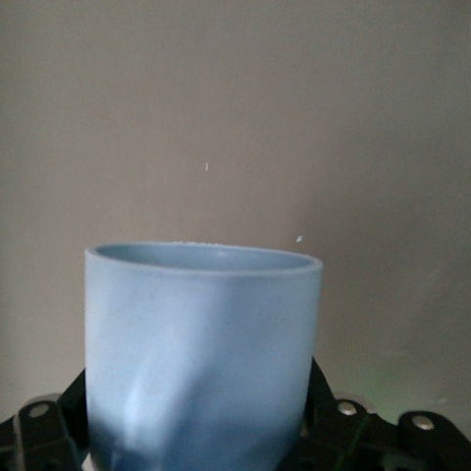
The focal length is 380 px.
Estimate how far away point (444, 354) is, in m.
0.60
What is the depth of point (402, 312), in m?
0.57
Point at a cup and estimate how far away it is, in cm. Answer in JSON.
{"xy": [200, 329], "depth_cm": 9.7}
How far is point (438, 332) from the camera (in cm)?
58.2
